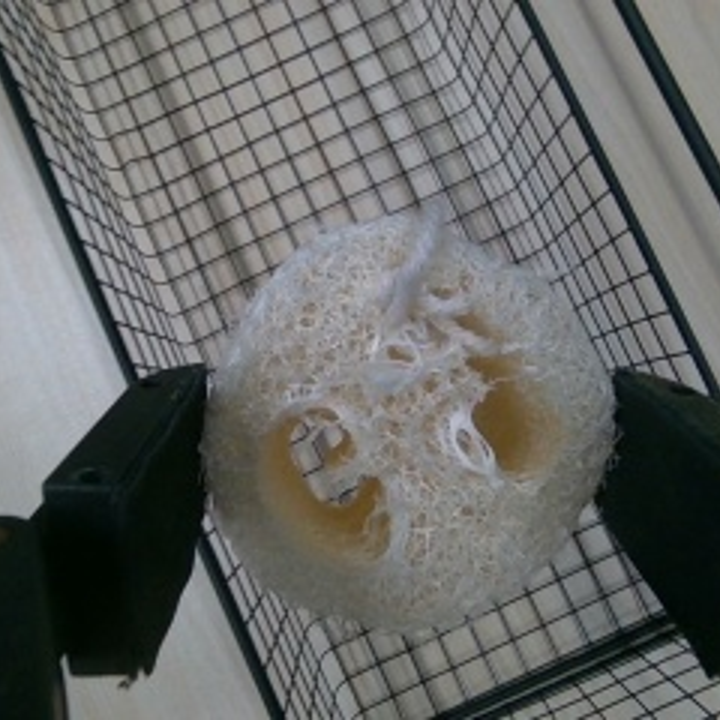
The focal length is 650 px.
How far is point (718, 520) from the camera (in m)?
0.069
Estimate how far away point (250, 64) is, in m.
0.269
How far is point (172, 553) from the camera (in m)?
0.080
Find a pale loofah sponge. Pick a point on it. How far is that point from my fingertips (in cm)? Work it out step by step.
Where the fingertips would meet: at (392, 397), depth ≈ 11.2 cm
Pale loofah sponge: at (406, 448), depth ≈ 8.0 cm
Forward = object depth - fingertip depth = 8.0 - 11.2 = -3.2 cm
Right of the fingertips ≈ -0.1 cm
Down from the fingertips ≈ 0.4 cm
Straight-line distance = √(forward² + right² + down²) = √((-3.2)² + (-0.1)² + 0.4²) = 3.2 cm
